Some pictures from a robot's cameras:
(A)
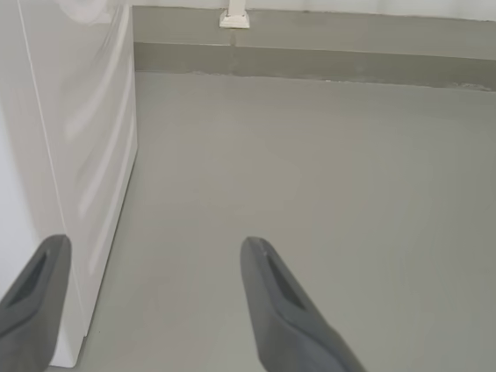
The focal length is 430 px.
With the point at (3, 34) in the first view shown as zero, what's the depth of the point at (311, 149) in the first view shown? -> 64.0 cm farther.
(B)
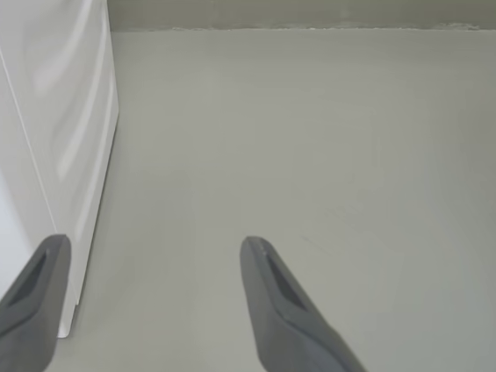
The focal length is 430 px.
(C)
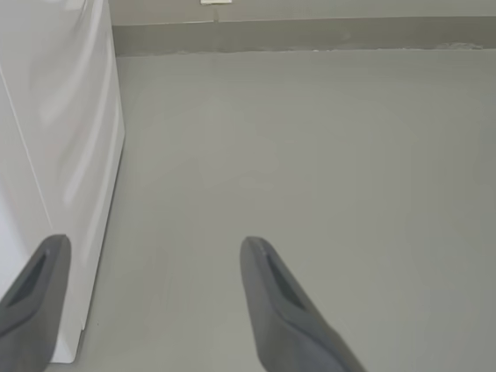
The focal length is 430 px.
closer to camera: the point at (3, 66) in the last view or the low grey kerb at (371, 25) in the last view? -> That's the point at (3, 66) in the last view.
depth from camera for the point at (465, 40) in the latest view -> The depth is 109.5 cm.
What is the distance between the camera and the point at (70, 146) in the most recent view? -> Depth: 41.1 cm.
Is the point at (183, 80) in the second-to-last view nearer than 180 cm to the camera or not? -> Yes.
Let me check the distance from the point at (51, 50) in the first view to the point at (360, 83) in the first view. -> 90.5 cm or so.
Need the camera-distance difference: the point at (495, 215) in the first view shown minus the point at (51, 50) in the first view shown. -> By about 47.2 cm.
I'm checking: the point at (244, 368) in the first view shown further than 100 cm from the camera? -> No.
